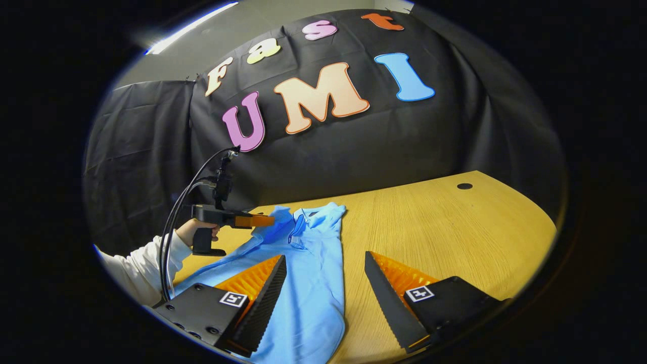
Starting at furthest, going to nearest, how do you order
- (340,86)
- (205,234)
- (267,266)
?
1. (340,86)
2. (205,234)
3. (267,266)

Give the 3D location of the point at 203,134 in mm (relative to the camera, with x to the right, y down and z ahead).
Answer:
(-765, -376, 760)

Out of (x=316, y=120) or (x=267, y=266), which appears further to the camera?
(x=316, y=120)

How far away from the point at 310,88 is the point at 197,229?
0.688 metres

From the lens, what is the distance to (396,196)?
1.629ft

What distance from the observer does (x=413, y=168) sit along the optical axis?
21.85 inches

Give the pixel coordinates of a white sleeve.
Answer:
(144,265)

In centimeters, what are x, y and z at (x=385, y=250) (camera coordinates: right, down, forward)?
(11.5, 13.5, 26.4)

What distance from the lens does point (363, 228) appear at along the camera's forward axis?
0.368m

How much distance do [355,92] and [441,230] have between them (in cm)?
59.8

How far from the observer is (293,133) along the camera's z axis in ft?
2.123

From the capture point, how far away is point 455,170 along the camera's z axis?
504 millimetres

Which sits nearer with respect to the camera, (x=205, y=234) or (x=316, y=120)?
(x=205, y=234)

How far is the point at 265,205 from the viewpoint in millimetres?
801

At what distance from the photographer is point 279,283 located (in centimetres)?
10.6

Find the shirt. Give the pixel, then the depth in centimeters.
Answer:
(311, 288), 21.3 centimeters

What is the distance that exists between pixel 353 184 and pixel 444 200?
0.363 metres

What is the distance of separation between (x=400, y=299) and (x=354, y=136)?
0.600 m

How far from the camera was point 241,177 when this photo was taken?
2.547 ft
